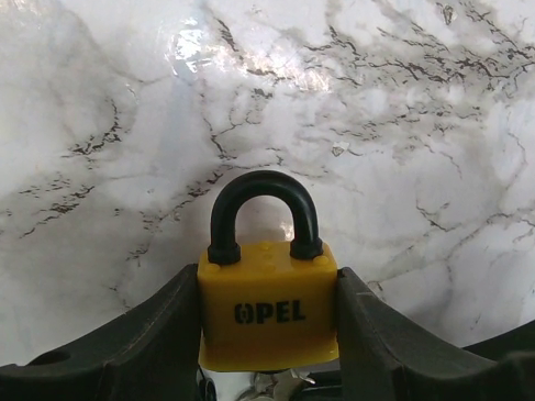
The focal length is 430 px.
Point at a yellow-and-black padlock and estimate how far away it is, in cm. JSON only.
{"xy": [267, 292], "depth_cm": 13.1}
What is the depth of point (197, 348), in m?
0.13
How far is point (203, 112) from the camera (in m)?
0.14
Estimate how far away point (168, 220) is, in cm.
14.4
